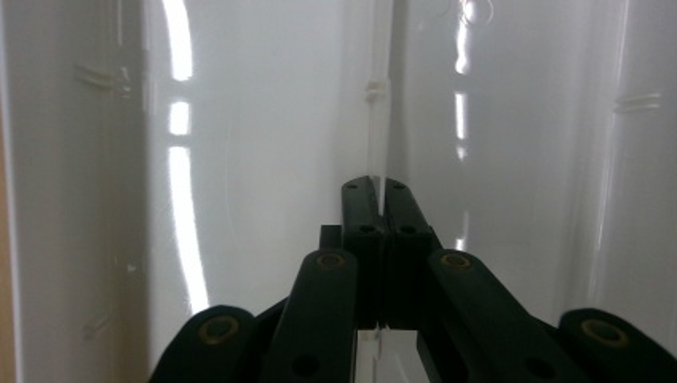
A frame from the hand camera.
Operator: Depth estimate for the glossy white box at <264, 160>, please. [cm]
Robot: 16.7 centimetres.
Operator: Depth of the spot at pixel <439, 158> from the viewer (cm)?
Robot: 17.0 centimetres.
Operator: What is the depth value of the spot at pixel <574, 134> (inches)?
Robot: 6.8 inches.
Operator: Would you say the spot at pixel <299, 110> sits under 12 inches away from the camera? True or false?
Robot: True.
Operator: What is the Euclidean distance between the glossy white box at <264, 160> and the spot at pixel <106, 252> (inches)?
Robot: 3.3 inches.
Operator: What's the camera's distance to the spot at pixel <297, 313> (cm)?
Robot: 6.2 centimetres.
